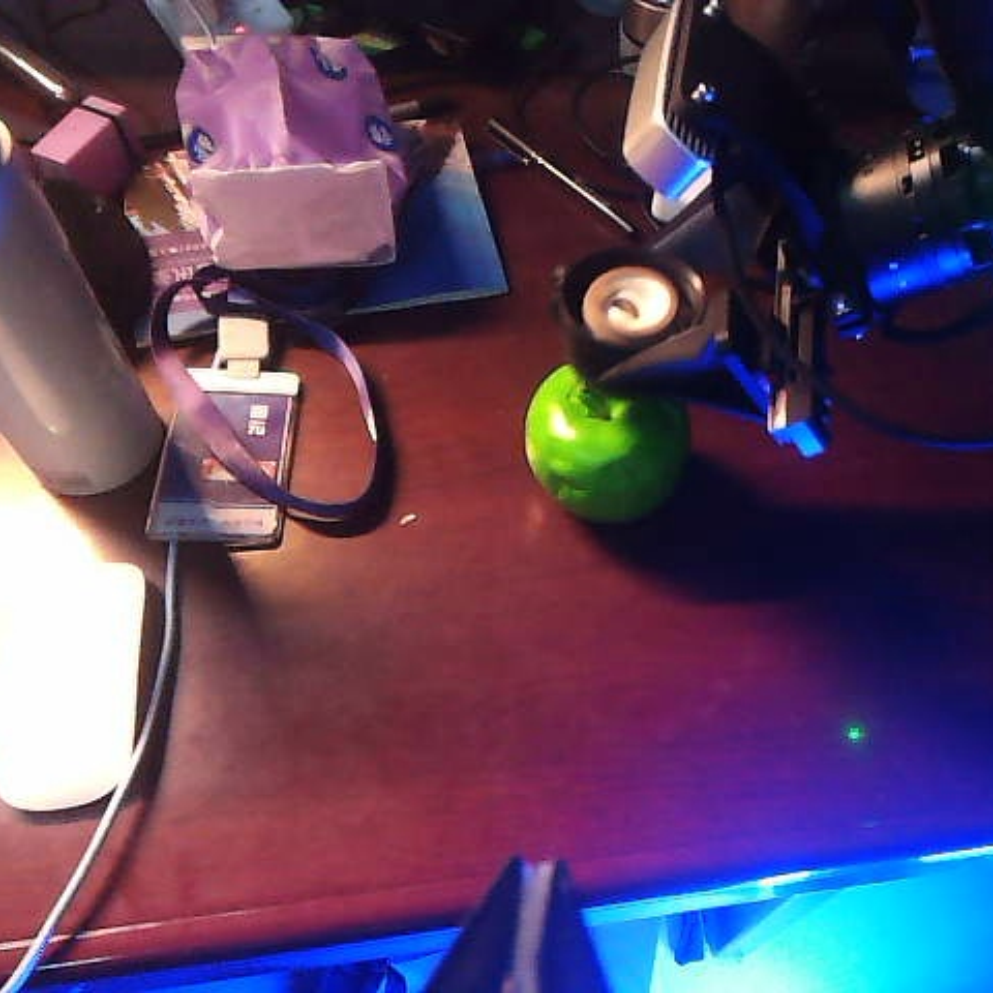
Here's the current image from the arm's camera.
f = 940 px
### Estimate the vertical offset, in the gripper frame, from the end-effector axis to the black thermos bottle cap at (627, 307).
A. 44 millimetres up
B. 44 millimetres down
B.

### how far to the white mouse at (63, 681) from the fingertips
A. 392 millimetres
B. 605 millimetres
A.

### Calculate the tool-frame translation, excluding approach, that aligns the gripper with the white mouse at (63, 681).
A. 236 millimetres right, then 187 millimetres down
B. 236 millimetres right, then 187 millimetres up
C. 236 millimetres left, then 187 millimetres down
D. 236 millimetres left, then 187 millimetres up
C.

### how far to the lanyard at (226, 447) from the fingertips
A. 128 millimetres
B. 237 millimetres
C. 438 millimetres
C.

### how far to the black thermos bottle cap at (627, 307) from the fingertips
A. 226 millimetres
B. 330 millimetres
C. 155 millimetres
B.

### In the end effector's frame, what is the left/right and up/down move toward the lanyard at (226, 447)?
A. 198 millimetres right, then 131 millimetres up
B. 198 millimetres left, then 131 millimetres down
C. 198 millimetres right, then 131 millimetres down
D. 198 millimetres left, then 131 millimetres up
B.

